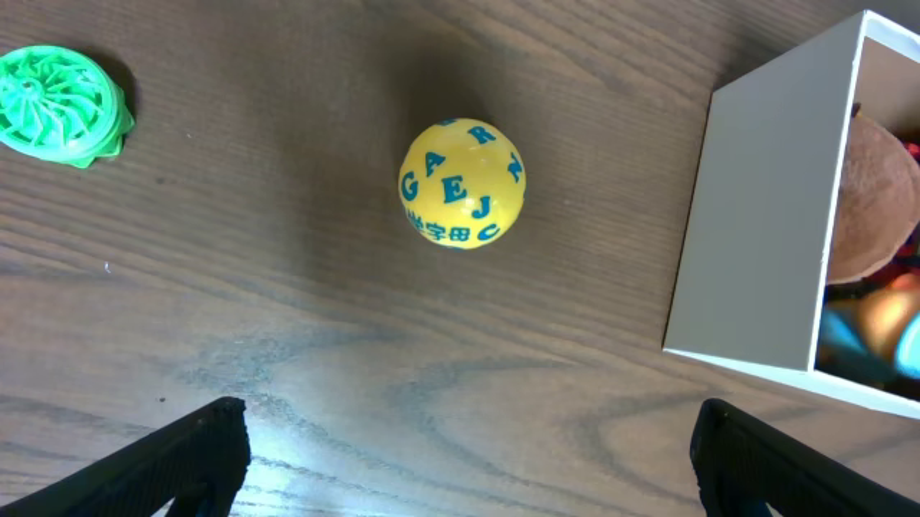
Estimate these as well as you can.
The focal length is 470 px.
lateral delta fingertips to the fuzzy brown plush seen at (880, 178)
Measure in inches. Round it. About 9 inches to the right.
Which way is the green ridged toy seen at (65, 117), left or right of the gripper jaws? I'd say left.
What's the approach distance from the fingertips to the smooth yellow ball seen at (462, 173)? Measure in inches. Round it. Estimated 5 inches.
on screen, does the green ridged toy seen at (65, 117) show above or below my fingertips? The green ridged toy seen at (65, 117) appears above the fingertips in the image.
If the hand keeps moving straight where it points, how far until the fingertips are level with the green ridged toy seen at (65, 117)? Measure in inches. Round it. Estimated 6 inches.
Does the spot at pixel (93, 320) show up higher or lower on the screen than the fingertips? In the frame, the spot at pixel (93, 320) appears higher than the fingertips.
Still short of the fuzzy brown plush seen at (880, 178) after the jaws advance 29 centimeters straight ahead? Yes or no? no
